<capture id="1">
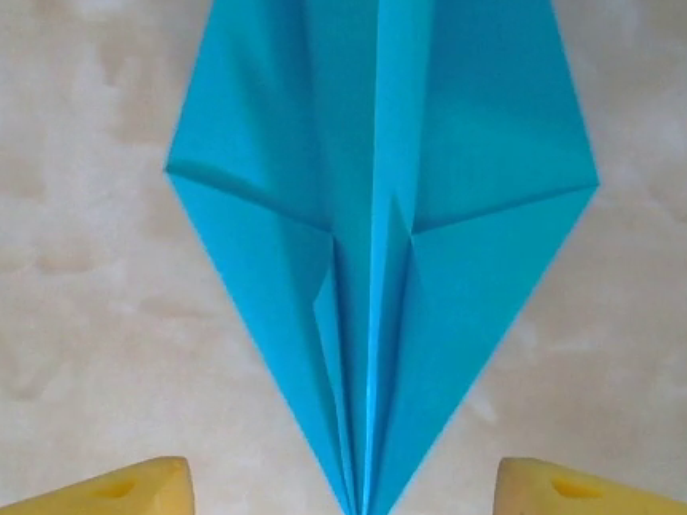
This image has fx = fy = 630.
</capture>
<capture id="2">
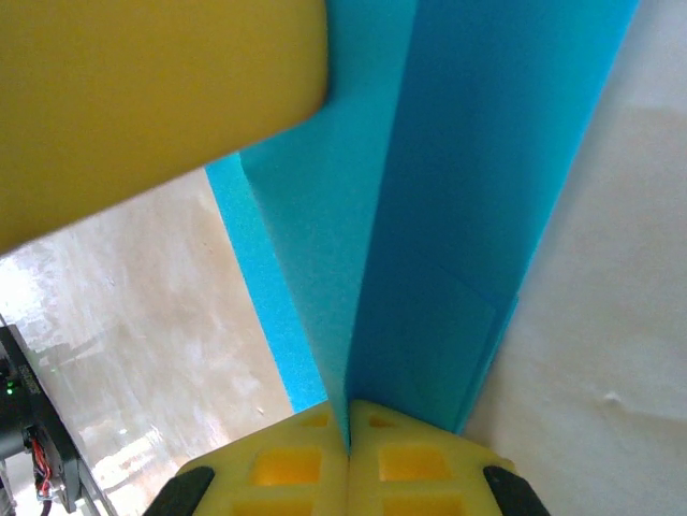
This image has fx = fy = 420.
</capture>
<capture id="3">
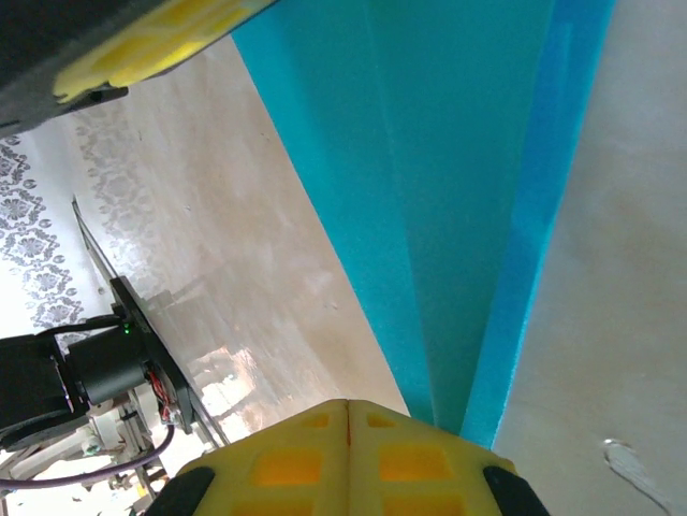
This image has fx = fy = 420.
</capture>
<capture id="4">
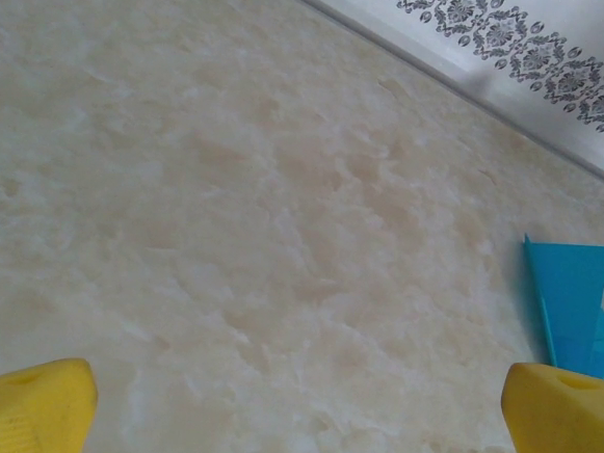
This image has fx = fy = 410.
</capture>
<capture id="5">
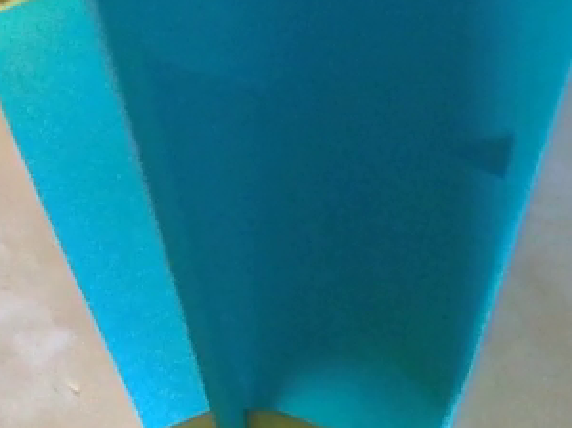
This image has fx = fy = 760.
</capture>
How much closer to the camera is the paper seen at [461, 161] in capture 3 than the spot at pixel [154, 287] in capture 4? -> 209 mm.
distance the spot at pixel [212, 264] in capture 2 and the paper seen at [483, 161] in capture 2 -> 87 mm.
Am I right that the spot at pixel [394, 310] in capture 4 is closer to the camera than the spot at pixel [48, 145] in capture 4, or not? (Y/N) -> N.
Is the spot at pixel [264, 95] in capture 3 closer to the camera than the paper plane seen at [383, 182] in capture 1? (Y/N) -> Y.
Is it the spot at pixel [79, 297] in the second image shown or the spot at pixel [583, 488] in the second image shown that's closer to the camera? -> The spot at pixel [583, 488] in the second image shown.
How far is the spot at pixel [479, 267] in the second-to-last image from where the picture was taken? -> 412 mm.
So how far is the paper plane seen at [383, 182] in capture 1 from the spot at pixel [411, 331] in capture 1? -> 45 mm.
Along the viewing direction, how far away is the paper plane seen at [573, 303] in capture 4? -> 392 mm.
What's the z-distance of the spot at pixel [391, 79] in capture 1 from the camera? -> 172 mm.
